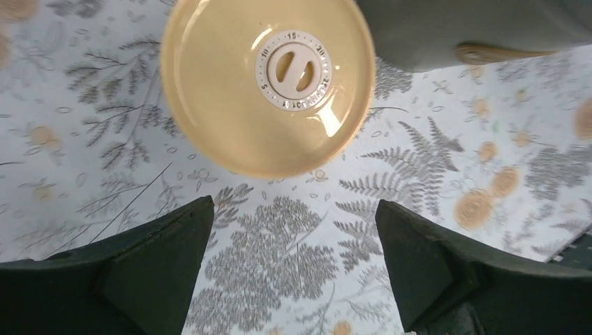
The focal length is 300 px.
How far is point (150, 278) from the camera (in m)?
0.091
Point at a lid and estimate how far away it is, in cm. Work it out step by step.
Position in the image: (268, 59)
Endpoints: (164, 88), (373, 88)
Size in pixels = 373 - 164 = 209 px
Real size ~ 11.1 cm
Depth = focal length * real size / size in pixels = 300 * 11.1 / 209 = 15.9 cm
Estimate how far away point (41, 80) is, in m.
0.203
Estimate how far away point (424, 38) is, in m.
0.178
